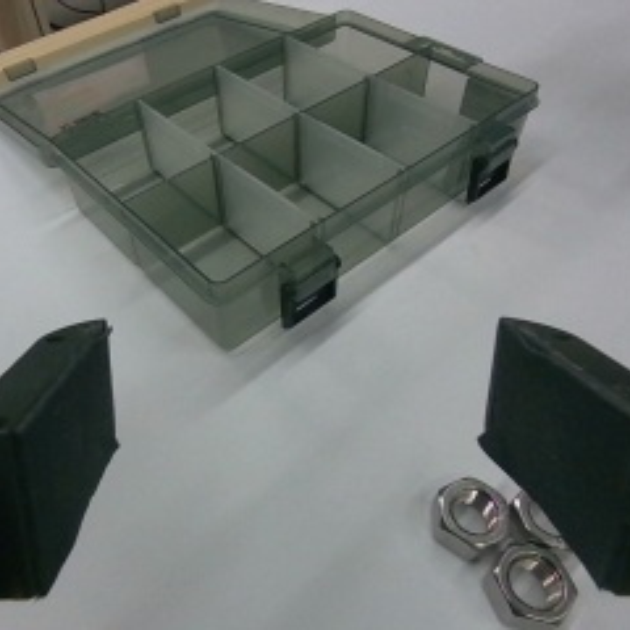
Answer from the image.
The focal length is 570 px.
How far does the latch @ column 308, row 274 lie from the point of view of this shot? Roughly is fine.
~21 centimeters
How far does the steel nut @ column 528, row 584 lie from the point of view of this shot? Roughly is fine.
~17 centimeters
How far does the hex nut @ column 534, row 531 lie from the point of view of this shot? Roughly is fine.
~17 centimeters
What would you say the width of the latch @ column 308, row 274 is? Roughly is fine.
~3 centimeters
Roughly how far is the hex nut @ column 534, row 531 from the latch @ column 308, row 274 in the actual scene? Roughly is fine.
~11 centimeters
